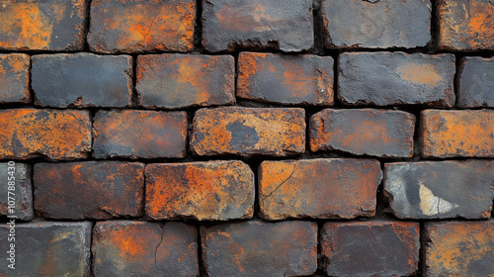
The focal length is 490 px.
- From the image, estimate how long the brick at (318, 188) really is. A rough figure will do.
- 22 cm.
